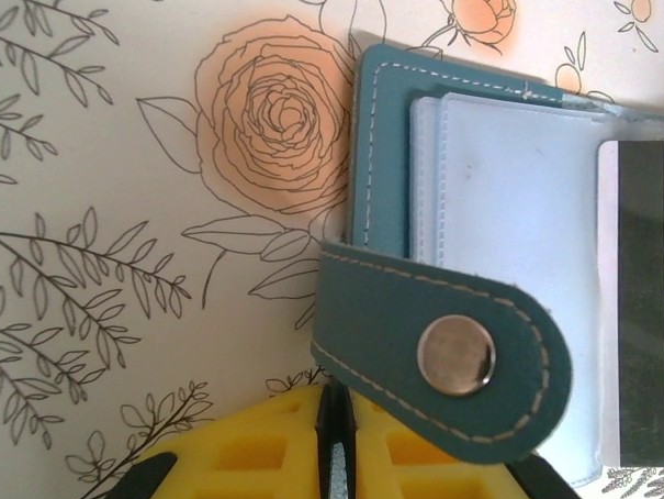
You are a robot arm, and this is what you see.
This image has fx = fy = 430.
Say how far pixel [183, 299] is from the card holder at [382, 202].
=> 44 millimetres
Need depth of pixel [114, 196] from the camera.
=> 75 millimetres
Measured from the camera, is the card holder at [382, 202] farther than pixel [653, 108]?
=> nope
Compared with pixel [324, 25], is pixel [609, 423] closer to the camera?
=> nope
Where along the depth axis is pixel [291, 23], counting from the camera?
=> 85 millimetres
